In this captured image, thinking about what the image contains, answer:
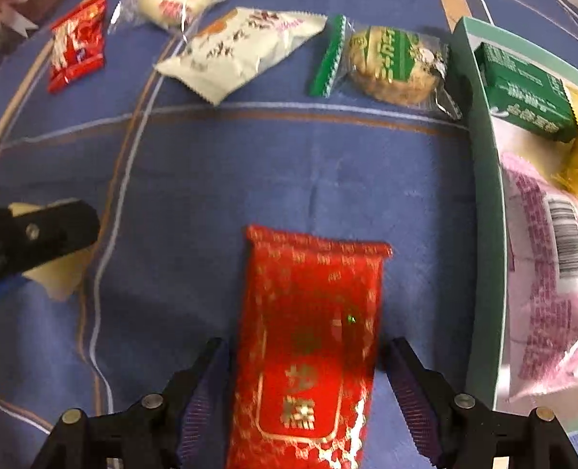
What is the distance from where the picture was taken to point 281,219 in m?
0.129

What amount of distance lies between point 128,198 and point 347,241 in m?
0.113

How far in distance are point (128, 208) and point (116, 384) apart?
90 mm

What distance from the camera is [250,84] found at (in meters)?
0.150

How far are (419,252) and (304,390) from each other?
0.075 m

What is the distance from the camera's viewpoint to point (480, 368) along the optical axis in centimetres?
9.2

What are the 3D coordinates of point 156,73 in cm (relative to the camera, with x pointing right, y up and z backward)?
(-8.8, 10.8, -16.2)

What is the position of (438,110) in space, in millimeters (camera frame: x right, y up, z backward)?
(78, 68, -133)

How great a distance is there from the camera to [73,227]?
86 millimetres

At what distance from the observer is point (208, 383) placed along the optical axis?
3.52 inches

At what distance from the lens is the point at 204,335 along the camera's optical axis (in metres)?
0.119

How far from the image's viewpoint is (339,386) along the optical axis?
0.101 metres

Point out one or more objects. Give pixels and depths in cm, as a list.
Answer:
- cup [58,274]: 9.0 cm
- green-walled box [486,262]: 10.5 cm

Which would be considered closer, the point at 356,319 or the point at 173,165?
the point at 356,319

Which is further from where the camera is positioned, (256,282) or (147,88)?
(147,88)

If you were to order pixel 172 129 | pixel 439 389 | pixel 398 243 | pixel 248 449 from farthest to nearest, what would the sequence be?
pixel 172 129 → pixel 398 243 → pixel 248 449 → pixel 439 389

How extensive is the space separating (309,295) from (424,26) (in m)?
0.199

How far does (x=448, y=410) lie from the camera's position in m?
0.063
